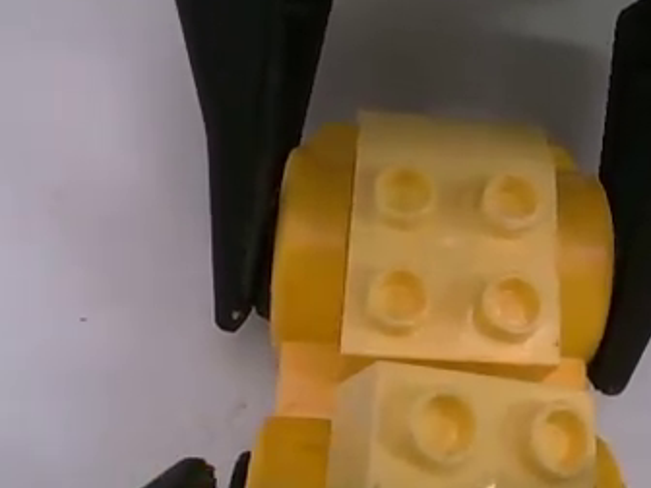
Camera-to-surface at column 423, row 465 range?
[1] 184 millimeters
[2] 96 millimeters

[2]

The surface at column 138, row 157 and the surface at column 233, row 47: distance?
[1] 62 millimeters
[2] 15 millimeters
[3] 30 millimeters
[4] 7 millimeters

[1]

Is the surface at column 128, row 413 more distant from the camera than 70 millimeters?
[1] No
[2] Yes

[2]

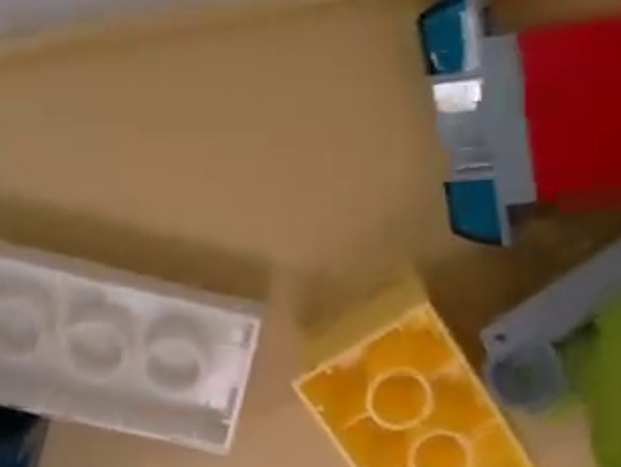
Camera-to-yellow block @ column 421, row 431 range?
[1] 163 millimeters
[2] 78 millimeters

[1]

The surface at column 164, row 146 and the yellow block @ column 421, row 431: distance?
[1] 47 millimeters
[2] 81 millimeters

[2]

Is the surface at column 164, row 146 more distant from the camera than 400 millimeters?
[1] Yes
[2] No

[2]

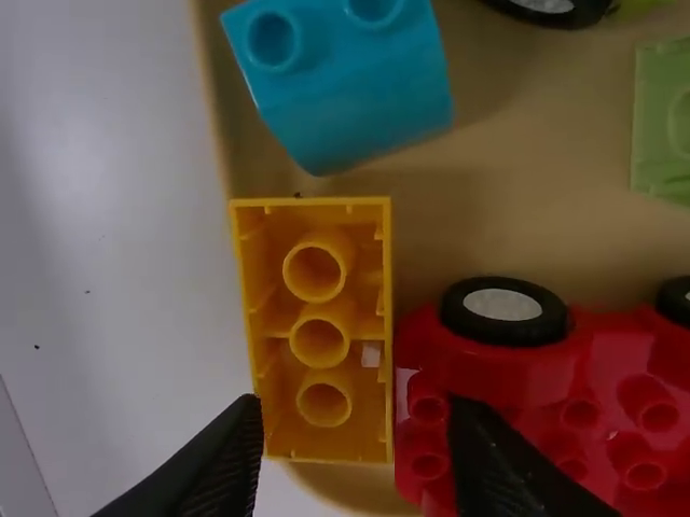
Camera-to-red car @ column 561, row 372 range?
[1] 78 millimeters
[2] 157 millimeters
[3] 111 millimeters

[1]

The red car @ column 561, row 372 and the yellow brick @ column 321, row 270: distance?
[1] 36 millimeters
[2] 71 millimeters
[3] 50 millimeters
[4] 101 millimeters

[3]

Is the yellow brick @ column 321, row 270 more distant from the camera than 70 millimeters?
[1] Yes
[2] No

[1]

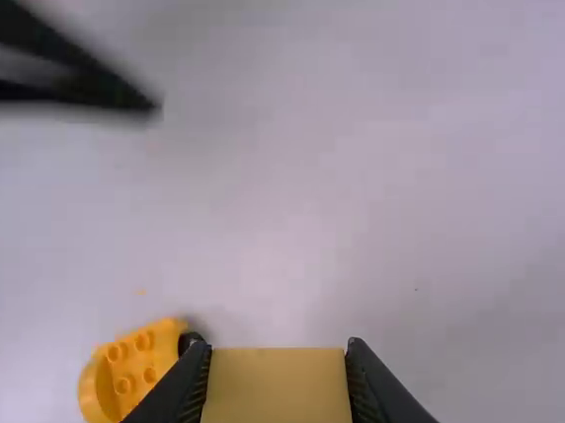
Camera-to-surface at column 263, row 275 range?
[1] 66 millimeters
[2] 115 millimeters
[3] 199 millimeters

[3]

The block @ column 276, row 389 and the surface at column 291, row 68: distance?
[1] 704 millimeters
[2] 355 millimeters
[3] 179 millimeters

[3]

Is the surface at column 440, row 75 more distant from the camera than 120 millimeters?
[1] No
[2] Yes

[2]

